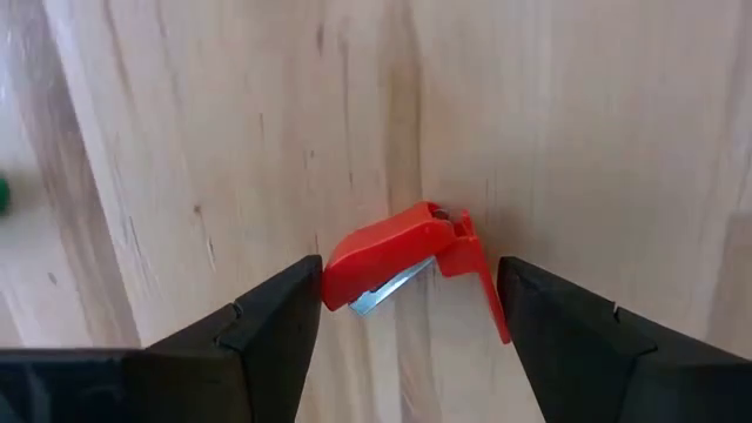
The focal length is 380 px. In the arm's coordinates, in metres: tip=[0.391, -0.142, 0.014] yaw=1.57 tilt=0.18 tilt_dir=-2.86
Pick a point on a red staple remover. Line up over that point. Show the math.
Red staple remover: pixel (404, 255)
Spot straight below the gripper: (413, 275)
Offset right in the image ≈ -0.002 m
Offset up in the image ≈ 0.011 m
Image right, in the arm's axes = (cos(yaw), sin(yaw)) = (cos(1.57), sin(1.57)) = (0.001, 1.000)
Image up, in the arm's axes = (-sin(yaw), cos(yaw)) = (-1.000, 0.001)
Move = offset right × image right + offset up × image up = -0.002 × (0.001, 1.000) + 0.011 × (-1.000, 0.001) = (-0.011, -0.002) m
Goal = tip + move = (0.391, -0.142) + (-0.011, -0.002) = (0.380, -0.144) m
Distance to move = √((-0.011)² + (-0.002)²) = 0.011 m
Lined up before the move (within 0.02 m)? 0.011 < 0.02, so yes
